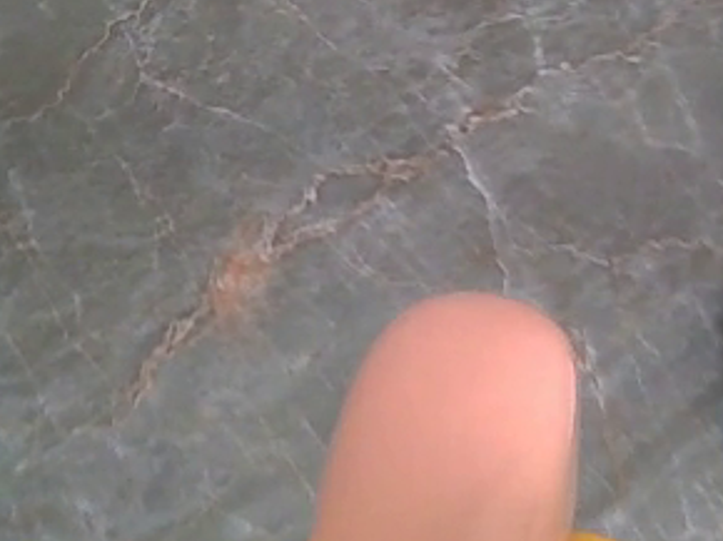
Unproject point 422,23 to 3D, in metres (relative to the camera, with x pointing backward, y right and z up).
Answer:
(-0.227, 0.014, 0.058)

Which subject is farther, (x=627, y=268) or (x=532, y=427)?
(x=627, y=268)

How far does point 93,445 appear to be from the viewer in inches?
7.16

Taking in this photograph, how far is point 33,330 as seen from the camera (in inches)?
7.13

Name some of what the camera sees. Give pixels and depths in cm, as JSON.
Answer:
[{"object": "pink case", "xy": [442, 514], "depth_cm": 7.3}]

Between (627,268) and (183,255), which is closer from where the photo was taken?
(183,255)

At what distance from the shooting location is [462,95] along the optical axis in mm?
227

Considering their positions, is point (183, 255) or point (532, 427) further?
point (183, 255)

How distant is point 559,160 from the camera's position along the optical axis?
0.23m

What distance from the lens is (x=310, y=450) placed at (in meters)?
0.20

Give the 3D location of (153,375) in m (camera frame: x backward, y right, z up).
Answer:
(-0.188, -0.039, -0.020)

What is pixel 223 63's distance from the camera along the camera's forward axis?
0.20m

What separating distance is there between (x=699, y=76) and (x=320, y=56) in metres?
0.11

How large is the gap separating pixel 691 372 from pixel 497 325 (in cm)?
17.1

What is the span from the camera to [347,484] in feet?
0.26

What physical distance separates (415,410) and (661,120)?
195 mm

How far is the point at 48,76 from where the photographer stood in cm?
19.0

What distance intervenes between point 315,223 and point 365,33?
4.7 centimetres
